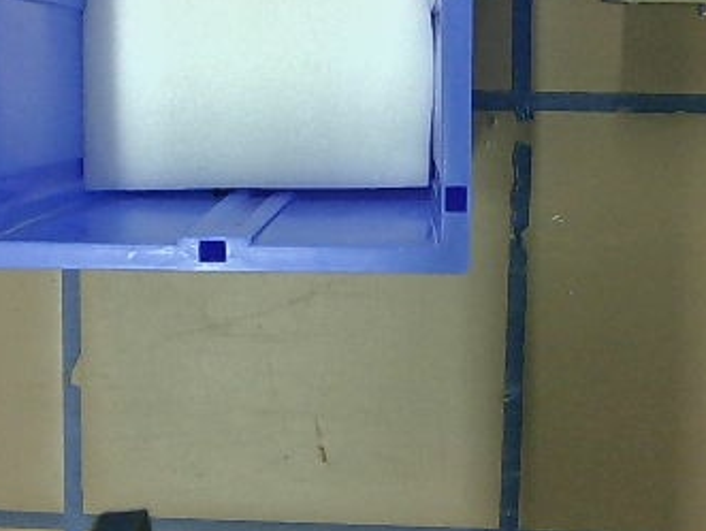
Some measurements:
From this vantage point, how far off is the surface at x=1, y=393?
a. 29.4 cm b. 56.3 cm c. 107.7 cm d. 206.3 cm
b. 56.3 cm
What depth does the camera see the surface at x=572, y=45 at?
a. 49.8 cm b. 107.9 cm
a. 49.8 cm
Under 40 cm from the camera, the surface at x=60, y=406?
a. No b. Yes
a. No
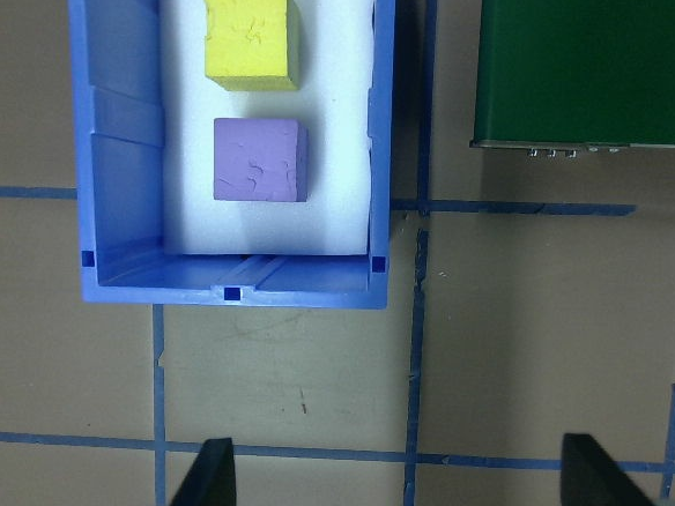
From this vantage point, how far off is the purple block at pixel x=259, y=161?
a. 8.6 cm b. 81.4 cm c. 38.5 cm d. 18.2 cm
c. 38.5 cm
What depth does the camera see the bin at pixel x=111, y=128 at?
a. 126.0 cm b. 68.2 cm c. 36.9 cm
c. 36.9 cm
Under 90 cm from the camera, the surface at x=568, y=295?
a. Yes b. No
a. Yes
